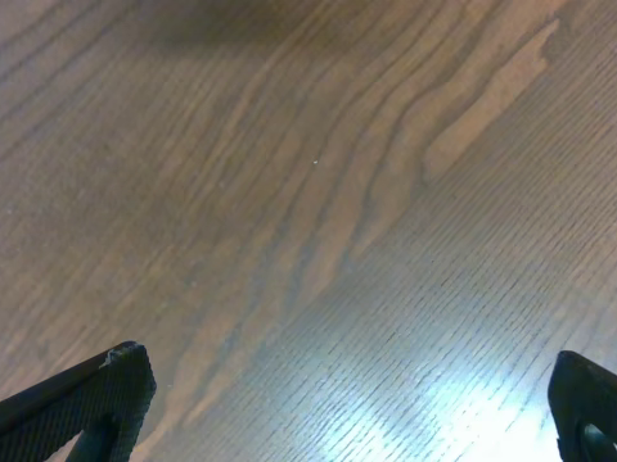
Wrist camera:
From the viewpoint of this photo, the point at x=268, y=353 is 11 inches away.
The point at x=455, y=159 sits 10 inches from the camera.
The camera's distance to the point at x=79, y=123 comes out to 11 inches.
The Euclidean distance from the point at x=455, y=159 to the point at x=268, y=353 measures 7 inches.
